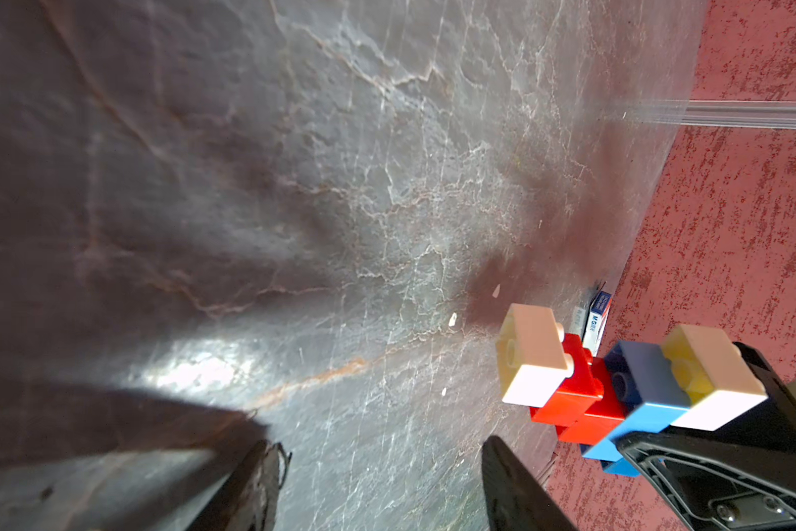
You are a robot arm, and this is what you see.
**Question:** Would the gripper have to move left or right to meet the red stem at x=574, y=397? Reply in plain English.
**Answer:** To grasp the red stem at x=574, y=397, the jaws have to slide right.

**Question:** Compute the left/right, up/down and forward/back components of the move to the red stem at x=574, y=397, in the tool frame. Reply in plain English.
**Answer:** Using the gripper's own axes, the move from the fingertips to the red stem at x=574, y=397 is 87mm to the right, 31mm down and 48mm forward.

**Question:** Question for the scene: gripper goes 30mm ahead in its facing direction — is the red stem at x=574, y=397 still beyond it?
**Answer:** yes

